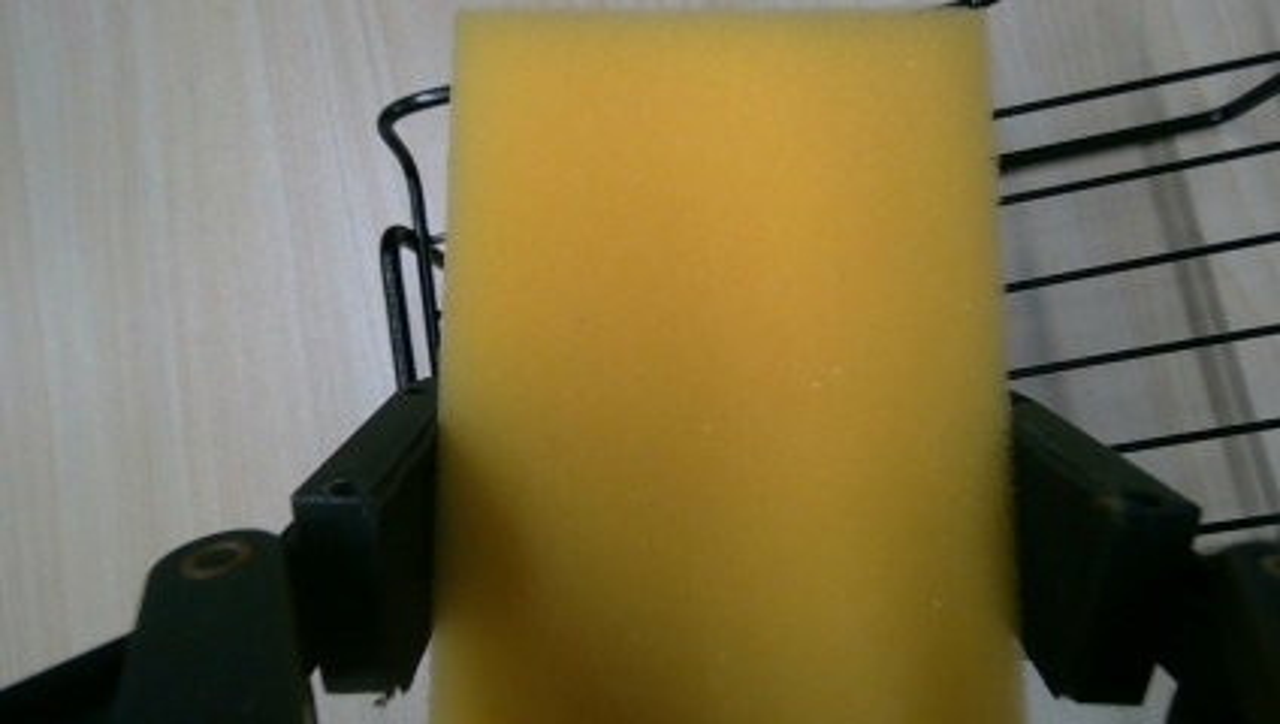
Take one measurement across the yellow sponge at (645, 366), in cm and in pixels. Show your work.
Real size ≈ 6.4 cm
Edges: (445, 366), (1003, 366)
Size in pixels = 1003 − 445 = 558 px
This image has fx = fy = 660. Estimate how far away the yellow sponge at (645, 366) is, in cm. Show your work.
Distance = focal length × real size / size in pixels = 660 × 6.4 / 558 = 7.6 cm
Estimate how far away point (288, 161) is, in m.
0.192
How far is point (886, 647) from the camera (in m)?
0.072
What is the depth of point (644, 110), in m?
0.075
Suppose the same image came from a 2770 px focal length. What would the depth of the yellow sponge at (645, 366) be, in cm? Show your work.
Distance = focal length × real size / size in pixels = 2770 × 6.4 / 558 = 31.8 cm
